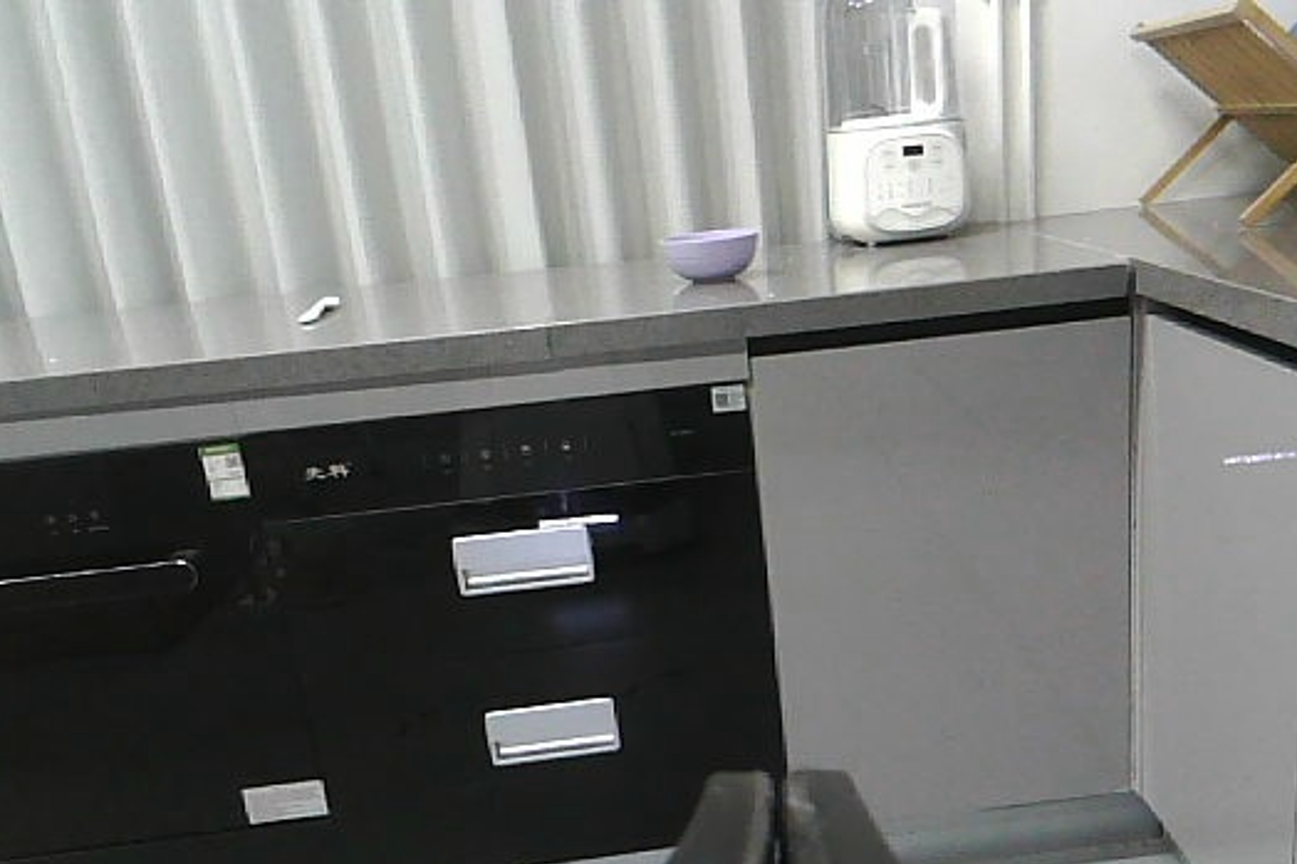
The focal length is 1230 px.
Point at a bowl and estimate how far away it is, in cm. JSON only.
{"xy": [696, 253], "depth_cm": 158.8}
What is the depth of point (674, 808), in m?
1.661
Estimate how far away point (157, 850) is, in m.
1.604
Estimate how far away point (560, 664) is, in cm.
157.1
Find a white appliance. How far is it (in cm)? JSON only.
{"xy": [894, 129], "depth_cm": 178.9}
